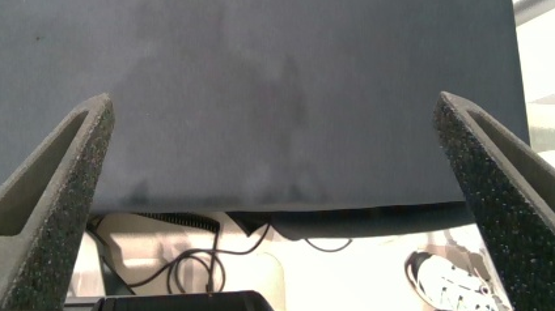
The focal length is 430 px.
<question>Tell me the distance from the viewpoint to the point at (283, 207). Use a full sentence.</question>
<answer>The range from the camera to the point at (283, 207) is 297 mm.</answer>
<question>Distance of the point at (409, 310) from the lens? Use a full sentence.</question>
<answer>The camera sees the point at (409, 310) at a depth of 1176 mm.</answer>
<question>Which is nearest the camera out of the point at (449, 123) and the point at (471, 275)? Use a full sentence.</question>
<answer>Of the point at (449, 123) and the point at (471, 275), the one in front from the camera's view is the point at (449, 123).</answer>
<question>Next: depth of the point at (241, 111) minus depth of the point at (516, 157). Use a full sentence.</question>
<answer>The additional distance from the camera to the point at (241, 111), beyond the point at (516, 157), is 192 mm.</answer>
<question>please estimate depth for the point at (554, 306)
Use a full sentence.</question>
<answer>The point at (554, 306) sits 84 mm from the camera.</answer>
